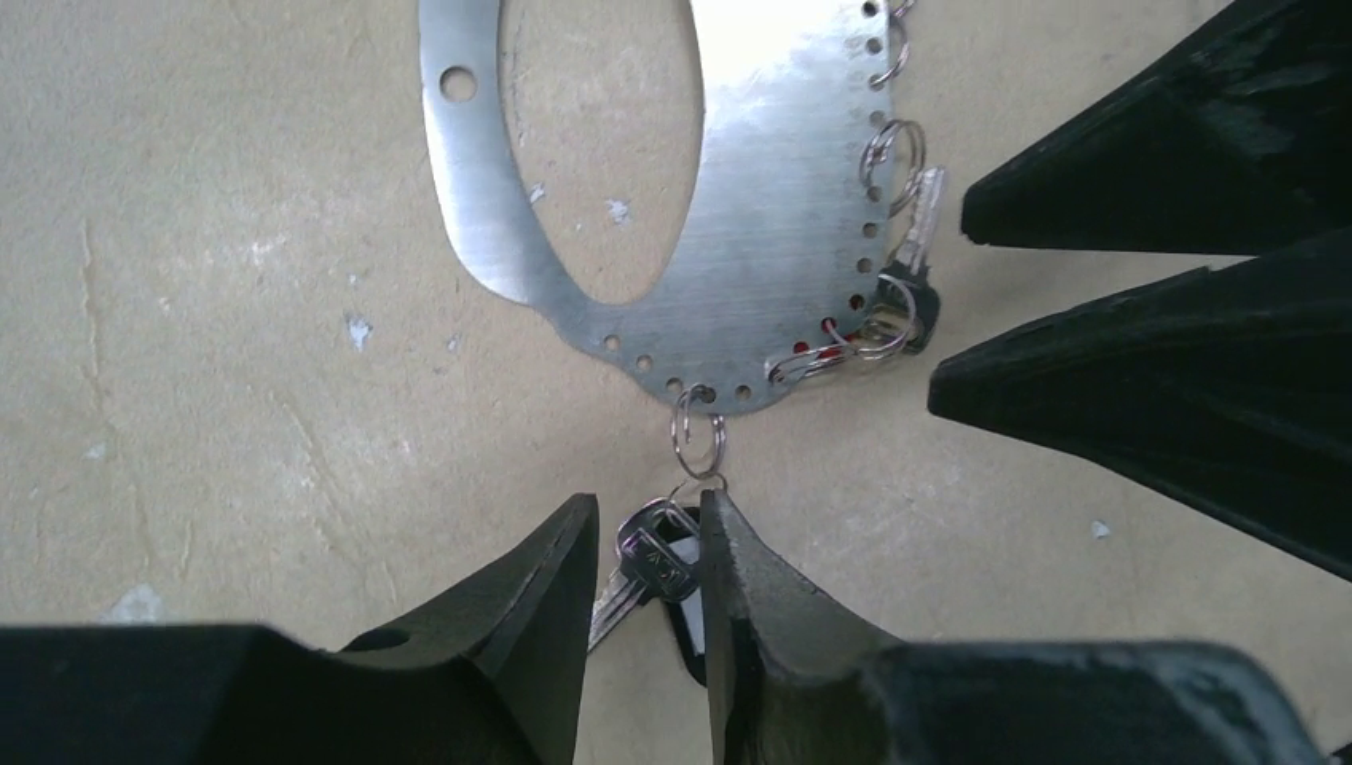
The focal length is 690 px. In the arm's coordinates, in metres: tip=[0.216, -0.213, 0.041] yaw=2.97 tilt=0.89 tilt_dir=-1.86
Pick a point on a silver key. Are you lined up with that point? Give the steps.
Silver key: pixel (654, 574)
Where the gripper would land if lowered straight down: (639, 492)
Offset right in the picture ≈ 0.004 m
Offset up in the picture ≈ -0.021 m
Picture right, in the arm's axes = (cos(yaw), sin(yaw)) = (cos(2.97), sin(2.97)) = (-0.985, 0.171)
Picture up, in the arm's axes = (-sin(yaw), cos(yaw)) = (-0.171, -0.985)
Move = offset right × picture right + offset up × picture up = 0.004 × (-0.985, 0.171) + (-0.021) × (-0.171, -0.985) = (0.000, 0.021) m
Target = tip + move = (0.216, -0.213) + (0.000, 0.021) = (0.216, -0.192) m
Length of the move = √(0.000² + 0.021²) = 0.021 m
Lined up (within 0.02 m)? 0.021 ≥ 0.02, so no
